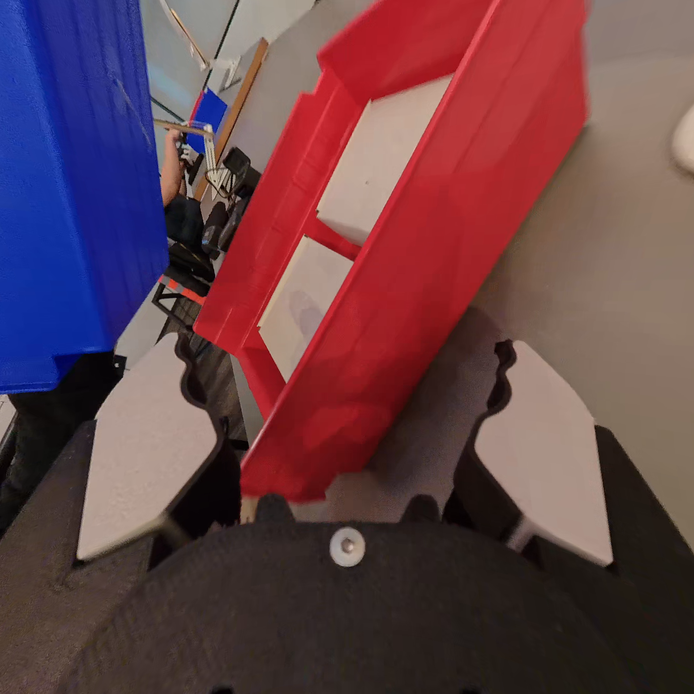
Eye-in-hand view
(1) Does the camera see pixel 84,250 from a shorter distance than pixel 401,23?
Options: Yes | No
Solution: Yes
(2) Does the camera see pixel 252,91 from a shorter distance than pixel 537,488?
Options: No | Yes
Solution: No
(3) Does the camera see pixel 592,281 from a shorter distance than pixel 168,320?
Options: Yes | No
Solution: Yes
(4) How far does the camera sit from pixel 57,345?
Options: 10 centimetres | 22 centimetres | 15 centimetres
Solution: 15 centimetres
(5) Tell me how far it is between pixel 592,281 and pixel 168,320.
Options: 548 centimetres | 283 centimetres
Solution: 548 centimetres
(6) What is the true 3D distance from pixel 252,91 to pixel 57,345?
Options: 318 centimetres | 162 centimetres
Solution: 162 centimetres
